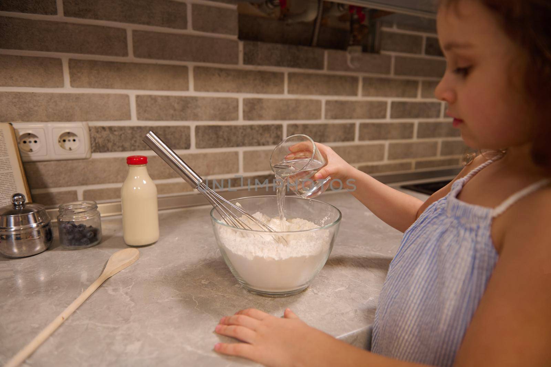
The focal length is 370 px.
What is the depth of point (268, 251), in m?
0.606
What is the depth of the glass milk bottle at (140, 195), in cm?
81.9
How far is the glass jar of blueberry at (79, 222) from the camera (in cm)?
81.5
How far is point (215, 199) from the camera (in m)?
0.724
